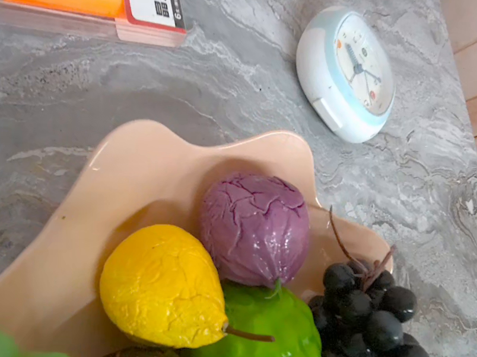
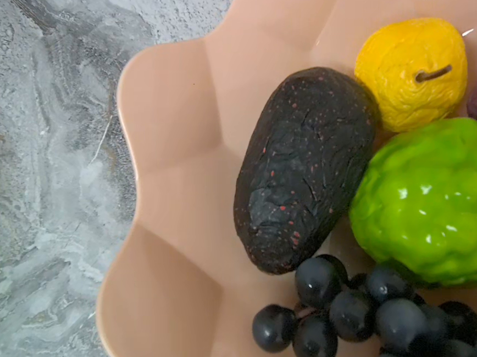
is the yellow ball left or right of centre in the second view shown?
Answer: right
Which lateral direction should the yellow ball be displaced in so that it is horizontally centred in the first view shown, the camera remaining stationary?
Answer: right
